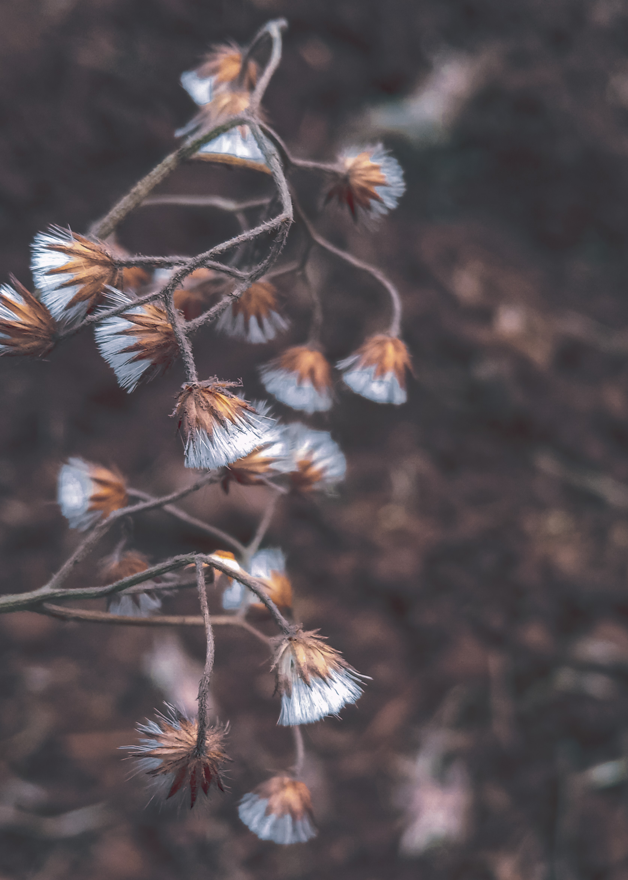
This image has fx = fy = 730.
<question>How far does the bare stalk at 147,620 lie from the point of view of this shot?</question>
<answer>88 millimetres</answer>
<question>Please compare the white fluffy seed head at 318,697 and the spot at 305,399 and say which is nearer to the camera.</question>
<answer>The white fluffy seed head at 318,697</answer>
<question>Guess how far the spot at 79,271 is from the lens.</question>
<answer>81 millimetres</answer>
<question>How far back from the lens is the thin twisted stem at 209,661?</question>
<answer>72 millimetres</answer>
